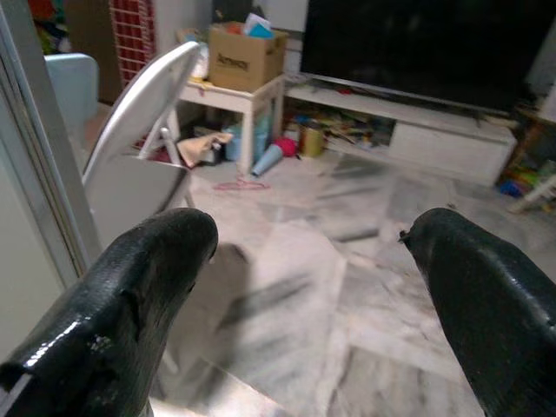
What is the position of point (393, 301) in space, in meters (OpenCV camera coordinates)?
(0.362, 0.295, 1.095)

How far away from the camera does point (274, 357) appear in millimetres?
906

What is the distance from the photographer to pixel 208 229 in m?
0.102

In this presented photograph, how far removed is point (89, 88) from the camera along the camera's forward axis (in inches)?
38.21

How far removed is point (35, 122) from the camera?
260 mm

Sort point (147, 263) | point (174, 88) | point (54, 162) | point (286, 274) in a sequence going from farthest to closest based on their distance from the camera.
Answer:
point (286, 274), point (174, 88), point (54, 162), point (147, 263)

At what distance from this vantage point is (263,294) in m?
1.072

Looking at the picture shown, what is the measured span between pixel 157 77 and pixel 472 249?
2.309 feet

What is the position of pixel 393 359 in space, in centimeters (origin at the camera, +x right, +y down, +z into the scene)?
(30.6, 40.4, 93.2)

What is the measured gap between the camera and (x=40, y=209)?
29.5 cm

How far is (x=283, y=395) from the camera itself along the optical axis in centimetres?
83.2

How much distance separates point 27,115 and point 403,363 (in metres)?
0.967

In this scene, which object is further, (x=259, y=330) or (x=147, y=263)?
(x=259, y=330)

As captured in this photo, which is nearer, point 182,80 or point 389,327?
point 182,80

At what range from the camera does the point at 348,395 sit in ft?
2.773

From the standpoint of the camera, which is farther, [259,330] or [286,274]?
[286,274]

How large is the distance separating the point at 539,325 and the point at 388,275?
1.195 metres

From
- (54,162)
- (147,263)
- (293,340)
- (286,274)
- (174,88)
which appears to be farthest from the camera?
(286,274)

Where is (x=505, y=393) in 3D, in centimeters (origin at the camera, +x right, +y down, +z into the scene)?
(4.2, 3.5, 6.6)

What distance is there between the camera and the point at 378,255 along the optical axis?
1262mm

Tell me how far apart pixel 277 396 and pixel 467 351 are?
0.860 metres

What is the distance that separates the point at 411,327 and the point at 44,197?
0.996m

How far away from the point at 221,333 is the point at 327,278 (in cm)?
38.7
